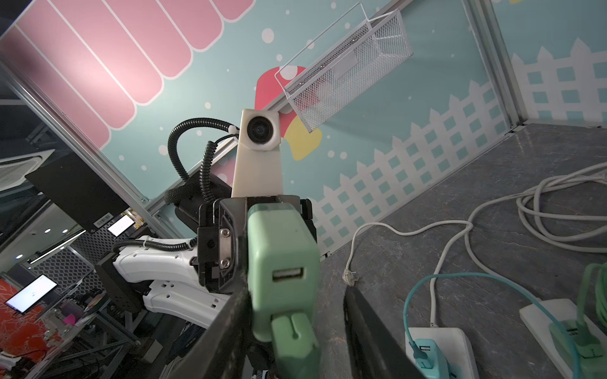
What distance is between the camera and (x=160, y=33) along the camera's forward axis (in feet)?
1.734

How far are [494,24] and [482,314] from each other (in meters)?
0.611

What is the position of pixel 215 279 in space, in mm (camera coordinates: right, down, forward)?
(-69, 76, 176)

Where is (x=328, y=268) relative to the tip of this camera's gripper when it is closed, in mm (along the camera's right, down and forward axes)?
(86, 177, 499)

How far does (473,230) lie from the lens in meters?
0.417

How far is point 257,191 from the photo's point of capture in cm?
20.1

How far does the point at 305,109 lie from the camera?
1.430ft

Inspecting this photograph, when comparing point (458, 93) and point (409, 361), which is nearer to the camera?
point (409, 361)

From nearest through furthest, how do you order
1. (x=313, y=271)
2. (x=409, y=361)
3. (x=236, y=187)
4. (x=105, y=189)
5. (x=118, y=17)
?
(x=409, y=361) < (x=313, y=271) < (x=236, y=187) < (x=118, y=17) < (x=105, y=189)

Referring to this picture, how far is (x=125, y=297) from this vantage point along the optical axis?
0.354 meters

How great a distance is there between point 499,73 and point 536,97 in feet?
0.334

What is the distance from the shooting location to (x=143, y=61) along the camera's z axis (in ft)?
1.789

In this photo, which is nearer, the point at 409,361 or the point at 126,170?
the point at 409,361

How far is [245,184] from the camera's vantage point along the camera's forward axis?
0.197 m

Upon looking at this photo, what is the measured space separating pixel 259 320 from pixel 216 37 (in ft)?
2.057

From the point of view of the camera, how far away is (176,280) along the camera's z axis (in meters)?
0.335

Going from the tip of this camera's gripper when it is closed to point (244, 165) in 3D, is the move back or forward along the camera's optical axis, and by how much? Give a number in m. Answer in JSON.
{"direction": "forward", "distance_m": 0.098}

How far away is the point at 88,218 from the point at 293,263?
3.010 feet

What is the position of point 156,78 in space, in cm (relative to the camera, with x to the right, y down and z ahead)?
(-37.2, -25.3, 55.8)

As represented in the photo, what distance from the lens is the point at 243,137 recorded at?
17.6 cm

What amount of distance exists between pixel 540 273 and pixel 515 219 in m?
0.106

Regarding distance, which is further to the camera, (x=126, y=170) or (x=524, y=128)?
(x=126, y=170)

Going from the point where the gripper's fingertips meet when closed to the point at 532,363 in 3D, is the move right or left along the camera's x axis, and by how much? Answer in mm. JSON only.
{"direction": "right", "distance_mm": 278}

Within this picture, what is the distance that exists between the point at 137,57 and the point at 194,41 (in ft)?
0.504

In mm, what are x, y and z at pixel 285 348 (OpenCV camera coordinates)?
(-4, 53, 72)

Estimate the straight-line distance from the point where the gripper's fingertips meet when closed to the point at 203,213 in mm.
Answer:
122

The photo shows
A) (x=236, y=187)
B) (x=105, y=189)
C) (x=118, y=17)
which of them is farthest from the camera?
(x=105, y=189)
